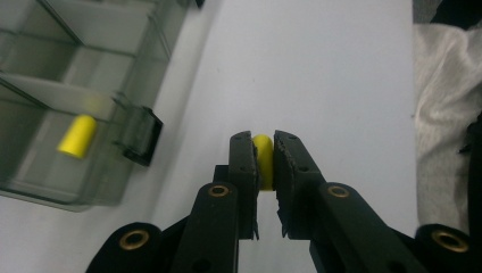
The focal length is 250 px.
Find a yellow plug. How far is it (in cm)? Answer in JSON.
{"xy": [79, 137], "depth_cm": 13.8}
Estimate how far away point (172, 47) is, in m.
0.165
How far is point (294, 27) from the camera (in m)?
0.179
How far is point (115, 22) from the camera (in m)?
0.138
